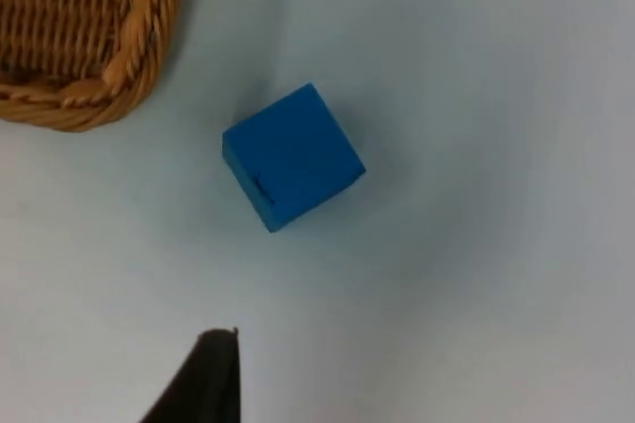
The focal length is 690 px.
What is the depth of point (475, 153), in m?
0.374
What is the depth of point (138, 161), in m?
0.360
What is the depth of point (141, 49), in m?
0.298
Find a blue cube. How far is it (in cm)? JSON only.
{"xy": [290, 158], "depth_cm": 31.5}
